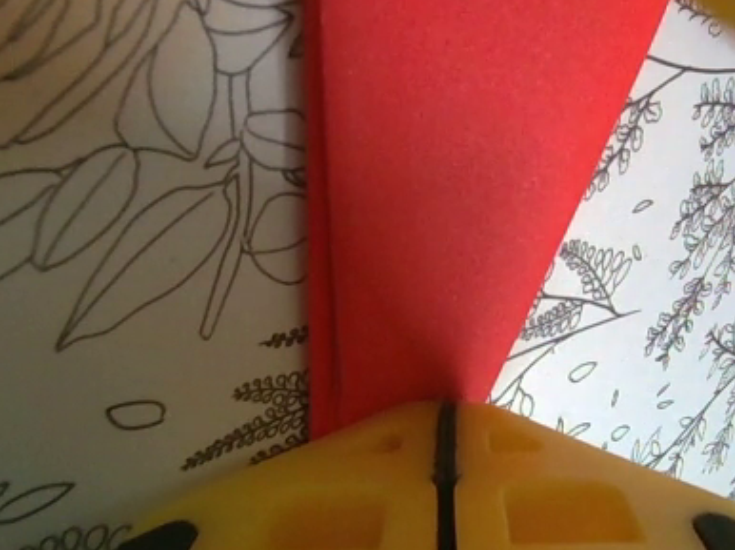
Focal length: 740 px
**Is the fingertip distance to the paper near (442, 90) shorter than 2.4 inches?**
Yep.

